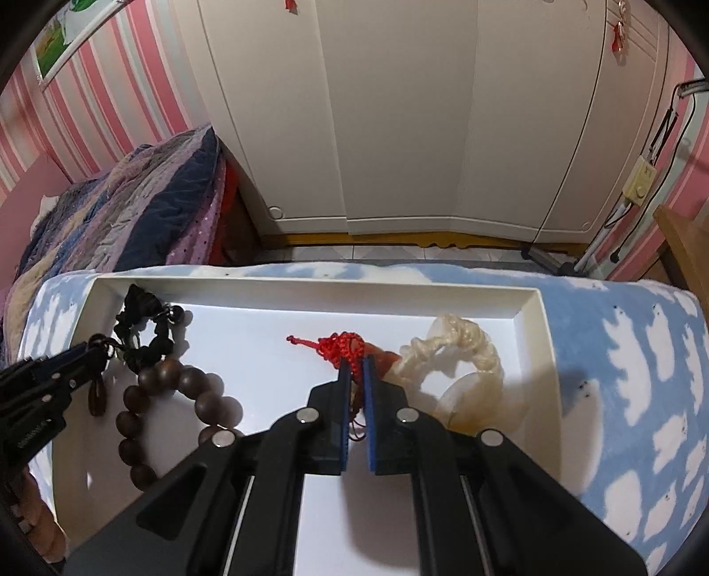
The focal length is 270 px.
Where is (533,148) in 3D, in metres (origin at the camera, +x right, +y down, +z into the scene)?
(0.572, -0.458, 0.645)

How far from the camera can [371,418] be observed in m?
0.079

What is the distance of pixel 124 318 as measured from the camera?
150 millimetres

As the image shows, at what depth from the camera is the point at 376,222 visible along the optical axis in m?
1.020

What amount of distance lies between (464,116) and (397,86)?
0.692 ft

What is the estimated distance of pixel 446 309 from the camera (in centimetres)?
14.6

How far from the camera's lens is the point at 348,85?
58.1cm

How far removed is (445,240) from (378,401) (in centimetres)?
108.6

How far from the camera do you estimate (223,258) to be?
855 millimetres

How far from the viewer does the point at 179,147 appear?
2.822ft

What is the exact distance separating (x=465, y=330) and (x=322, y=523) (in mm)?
122

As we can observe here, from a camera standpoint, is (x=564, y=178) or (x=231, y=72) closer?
(x=231, y=72)

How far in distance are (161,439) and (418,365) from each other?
0.543ft

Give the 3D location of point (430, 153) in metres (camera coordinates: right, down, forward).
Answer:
(0.236, -0.429, 0.751)

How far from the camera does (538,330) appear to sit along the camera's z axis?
0.118m

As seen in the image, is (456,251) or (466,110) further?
(456,251)

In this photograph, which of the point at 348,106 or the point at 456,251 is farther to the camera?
the point at 456,251
